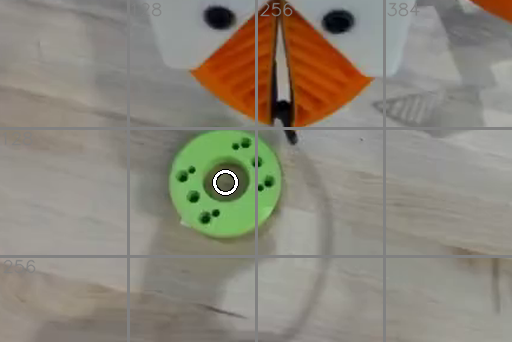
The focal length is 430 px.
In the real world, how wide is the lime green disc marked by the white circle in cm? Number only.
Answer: 8.9
